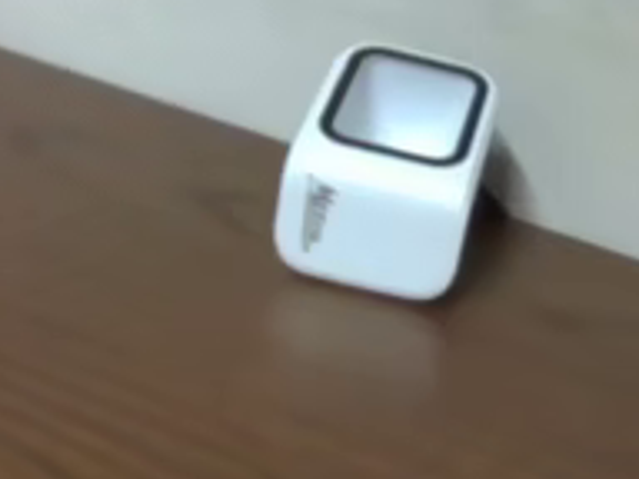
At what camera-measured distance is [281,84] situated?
0.688 metres

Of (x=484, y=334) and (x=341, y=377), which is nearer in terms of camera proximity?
(x=341, y=377)

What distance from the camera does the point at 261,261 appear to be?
54.1 cm

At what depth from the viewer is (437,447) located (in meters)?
0.416

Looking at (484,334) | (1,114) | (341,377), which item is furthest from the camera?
(1,114)

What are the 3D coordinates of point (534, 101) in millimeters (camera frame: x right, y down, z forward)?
(121, -79, 613)

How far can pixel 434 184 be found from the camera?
501 millimetres

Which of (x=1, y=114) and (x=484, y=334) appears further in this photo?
(x=1, y=114)

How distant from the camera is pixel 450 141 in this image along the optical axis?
1.717ft

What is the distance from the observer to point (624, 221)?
611 millimetres

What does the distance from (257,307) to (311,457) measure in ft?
0.365

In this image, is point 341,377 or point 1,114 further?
point 1,114

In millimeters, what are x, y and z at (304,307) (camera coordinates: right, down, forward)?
(-5, 31, 504)

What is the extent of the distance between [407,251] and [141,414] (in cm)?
15.0

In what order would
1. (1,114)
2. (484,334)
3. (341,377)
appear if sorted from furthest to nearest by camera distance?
(1,114) → (484,334) → (341,377)

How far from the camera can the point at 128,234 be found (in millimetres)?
549

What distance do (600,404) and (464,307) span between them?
0.093 meters

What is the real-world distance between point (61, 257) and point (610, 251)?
290mm

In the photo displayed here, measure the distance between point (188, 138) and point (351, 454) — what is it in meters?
0.308

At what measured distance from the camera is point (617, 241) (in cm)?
61.6

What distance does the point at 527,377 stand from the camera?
47.0 cm

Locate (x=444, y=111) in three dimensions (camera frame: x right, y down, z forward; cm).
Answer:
(6.2, -6.2, 53.9)

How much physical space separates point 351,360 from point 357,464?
0.071m
